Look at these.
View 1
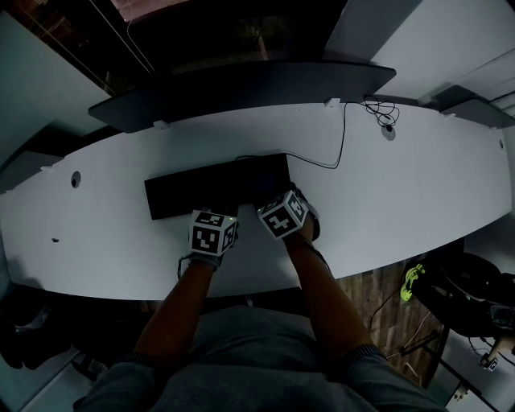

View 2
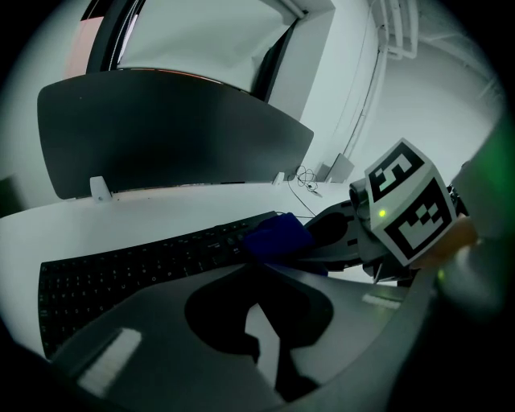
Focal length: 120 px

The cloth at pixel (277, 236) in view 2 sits 15 centimetres from the camera.
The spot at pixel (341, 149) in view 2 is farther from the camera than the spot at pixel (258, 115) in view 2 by 70 centimetres.
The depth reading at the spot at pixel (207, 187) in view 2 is 33 centimetres.
